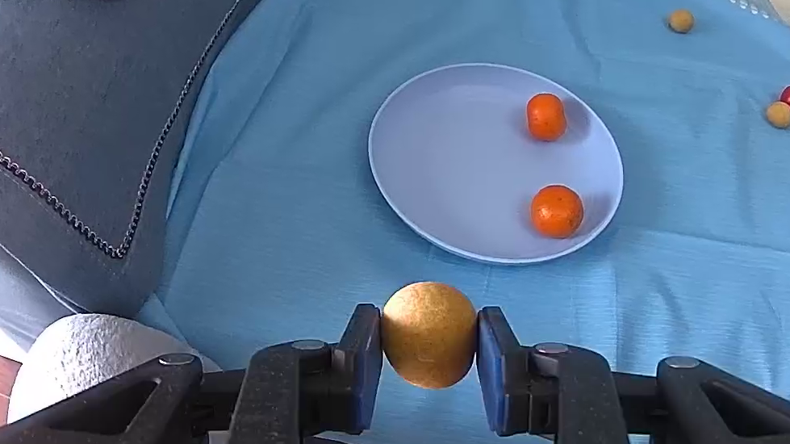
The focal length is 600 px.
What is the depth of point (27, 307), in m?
0.32
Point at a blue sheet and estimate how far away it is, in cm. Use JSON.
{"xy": [746, 245], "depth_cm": 44.9}
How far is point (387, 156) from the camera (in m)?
0.46
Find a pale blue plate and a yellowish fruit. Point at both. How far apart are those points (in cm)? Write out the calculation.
Pale blue plate: at (459, 169), depth: about 46.9 cm
Yellowish fruit: at (428, 321), depth: about 13.0 cm
Gap across the image: about 4.3 cm
Depth gap = 46.9 - 13.0 = 33.9 cm
Straight-line distance = sqrt(gap across the image^2 + depth gap^2) = sqrt(4.3^2 + 33.9^2) = 34.2 cm
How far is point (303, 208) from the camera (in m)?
0.44
